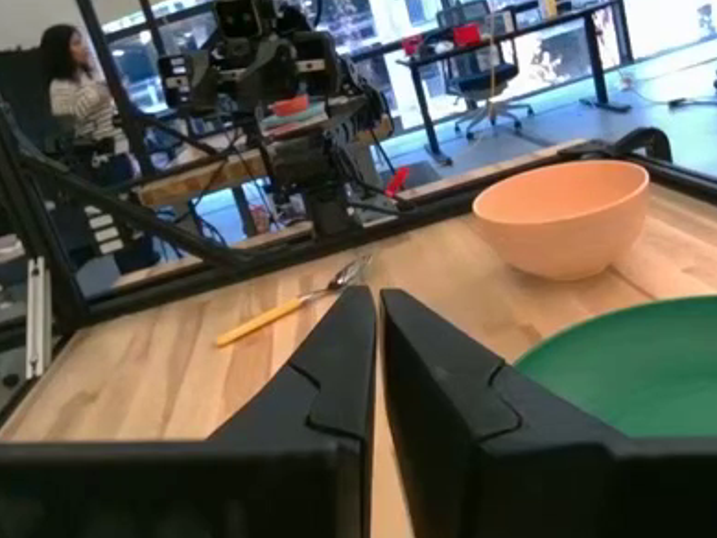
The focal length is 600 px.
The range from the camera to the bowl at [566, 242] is 485 mm.
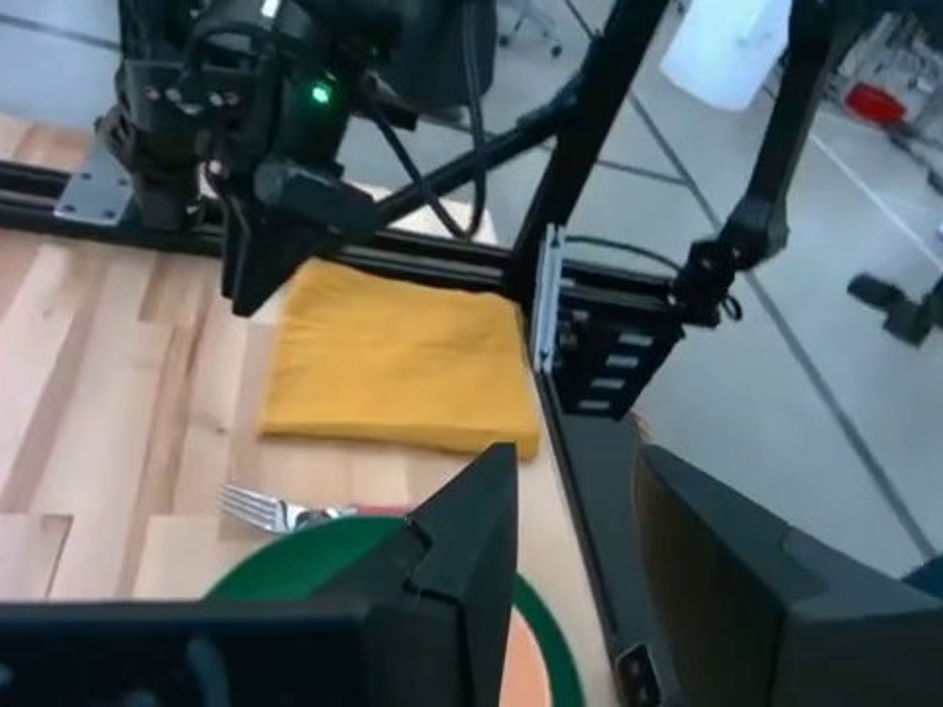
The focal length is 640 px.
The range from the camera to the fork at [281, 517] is 487 mm.
